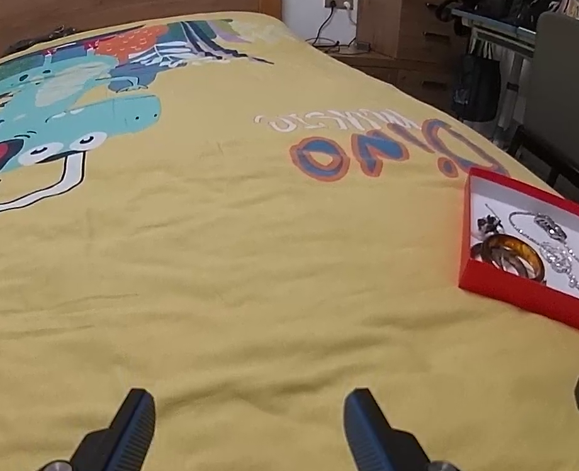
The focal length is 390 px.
- the surface at (124, 7) distance from lens: 143.5 cm
- the surface at (73, 339) depth value: 27.8 cm
- depth at the surface at (207, 44): 123.5 cm
